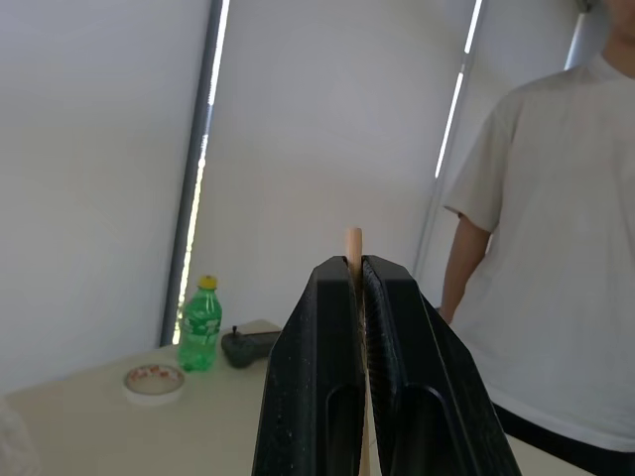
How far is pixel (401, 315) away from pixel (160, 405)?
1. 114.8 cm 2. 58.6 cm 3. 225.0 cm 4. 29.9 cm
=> 2
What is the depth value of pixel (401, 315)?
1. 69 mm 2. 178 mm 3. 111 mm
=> 1
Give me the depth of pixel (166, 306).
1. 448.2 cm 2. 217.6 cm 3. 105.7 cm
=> 3
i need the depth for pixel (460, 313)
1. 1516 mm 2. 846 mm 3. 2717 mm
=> 2
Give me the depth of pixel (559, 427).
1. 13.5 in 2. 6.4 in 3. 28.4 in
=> 3
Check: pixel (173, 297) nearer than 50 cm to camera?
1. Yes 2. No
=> 2
